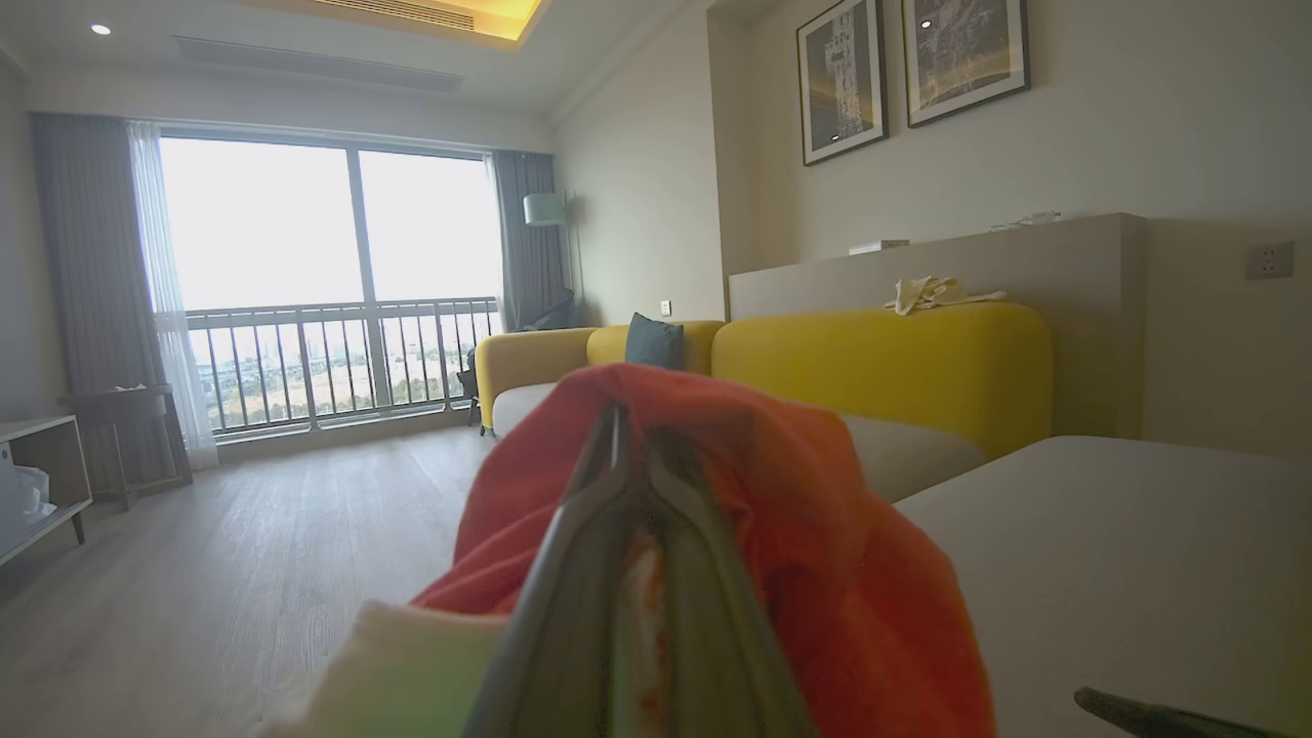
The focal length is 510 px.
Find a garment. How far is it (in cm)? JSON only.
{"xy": [927, 293], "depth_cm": 136.3}
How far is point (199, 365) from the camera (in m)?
2.732
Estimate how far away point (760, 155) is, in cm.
245.5
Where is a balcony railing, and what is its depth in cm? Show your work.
Position in the image: (302, 365)
Edges: (342, 304), (348, 418)
Size in pixels = √((348 - 342)² + (418 - 304)²) = 114 px
True size ≈ 72.1 cm
Depth = focal length · true size / size in pixels = 510 · 72.1 / 114 = 322.6 cm
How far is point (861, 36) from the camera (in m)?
1.966
